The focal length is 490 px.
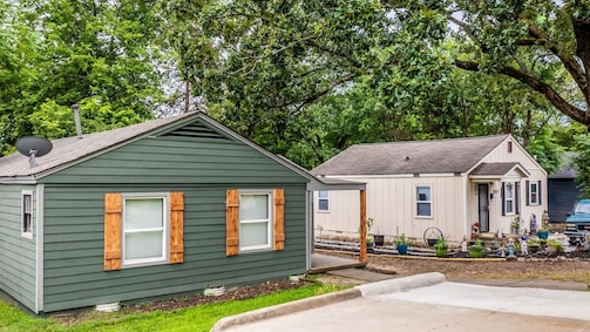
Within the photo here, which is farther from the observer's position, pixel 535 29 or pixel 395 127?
pixel 395 127

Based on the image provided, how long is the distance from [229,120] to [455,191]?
26.3 ft

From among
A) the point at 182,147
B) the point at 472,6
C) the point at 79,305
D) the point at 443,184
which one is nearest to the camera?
the point at 79,305

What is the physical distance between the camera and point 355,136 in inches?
1144

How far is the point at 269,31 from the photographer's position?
13.1 meters

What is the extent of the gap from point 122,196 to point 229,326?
3.85 meters

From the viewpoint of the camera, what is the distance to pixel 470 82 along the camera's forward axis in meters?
23.9

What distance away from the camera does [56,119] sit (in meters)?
17.5

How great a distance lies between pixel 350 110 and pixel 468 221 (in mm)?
11327

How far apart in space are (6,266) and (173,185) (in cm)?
357

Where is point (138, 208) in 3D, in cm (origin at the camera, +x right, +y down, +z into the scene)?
(-293, 79, 908)

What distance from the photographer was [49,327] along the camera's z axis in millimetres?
7291

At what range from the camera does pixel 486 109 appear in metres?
24.0

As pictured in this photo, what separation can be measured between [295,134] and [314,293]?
36.1 feet

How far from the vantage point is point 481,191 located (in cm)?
1815

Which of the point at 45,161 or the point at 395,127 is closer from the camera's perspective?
the point at 45,161

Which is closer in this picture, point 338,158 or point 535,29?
point 535,29

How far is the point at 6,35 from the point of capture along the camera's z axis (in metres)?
12.0

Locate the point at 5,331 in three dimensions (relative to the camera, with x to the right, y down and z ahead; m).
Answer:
(-4.37, 2.50, 7.19)

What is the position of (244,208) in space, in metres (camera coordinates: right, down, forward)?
(-1.09, 0.92, 10.55)

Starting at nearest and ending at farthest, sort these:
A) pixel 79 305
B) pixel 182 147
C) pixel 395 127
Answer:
pixel 79 305
pixel 182 147
pixel 395 127

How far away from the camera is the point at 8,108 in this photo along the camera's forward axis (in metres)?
19.3

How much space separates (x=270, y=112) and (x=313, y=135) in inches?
387
